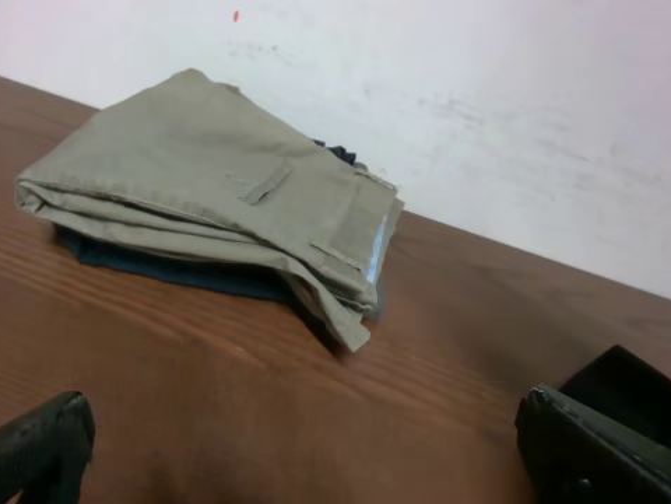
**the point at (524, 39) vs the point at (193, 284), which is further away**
point at (524, 39)

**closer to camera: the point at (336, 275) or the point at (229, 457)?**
point at (229, 457)

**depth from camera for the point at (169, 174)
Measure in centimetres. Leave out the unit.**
34.1

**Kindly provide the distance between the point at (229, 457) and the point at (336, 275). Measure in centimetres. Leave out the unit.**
13.7

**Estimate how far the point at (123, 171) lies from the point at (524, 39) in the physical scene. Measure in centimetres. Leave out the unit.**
43.7

